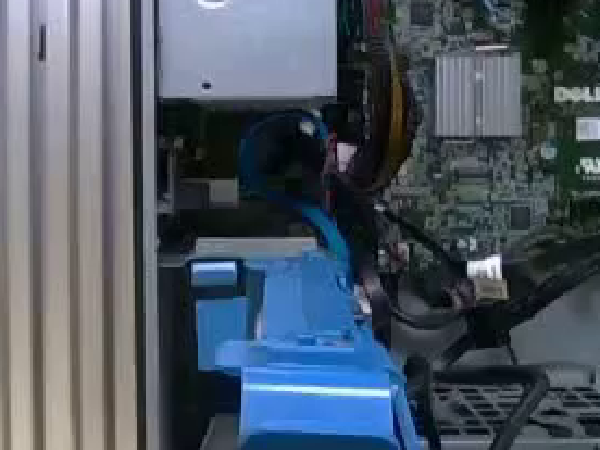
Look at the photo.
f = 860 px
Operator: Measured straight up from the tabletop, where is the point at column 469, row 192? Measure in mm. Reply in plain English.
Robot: It's 18 millimeters up.
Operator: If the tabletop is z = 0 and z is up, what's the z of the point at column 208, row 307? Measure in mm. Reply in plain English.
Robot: Its height is 154 millimeters.
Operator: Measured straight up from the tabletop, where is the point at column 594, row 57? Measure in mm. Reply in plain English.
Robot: It's 19 millimeters up.
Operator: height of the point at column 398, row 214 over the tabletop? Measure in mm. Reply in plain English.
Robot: Its height is 19 millimeters.
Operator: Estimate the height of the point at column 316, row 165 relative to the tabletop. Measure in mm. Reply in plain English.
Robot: Its height is 99 millimeters.
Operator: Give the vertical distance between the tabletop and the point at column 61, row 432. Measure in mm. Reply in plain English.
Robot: It's 0 millimeters up.
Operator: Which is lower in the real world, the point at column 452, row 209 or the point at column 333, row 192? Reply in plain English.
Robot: It's the point at column 452, row 209.
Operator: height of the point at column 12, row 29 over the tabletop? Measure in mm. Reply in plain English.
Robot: It's 0 millimeters up.
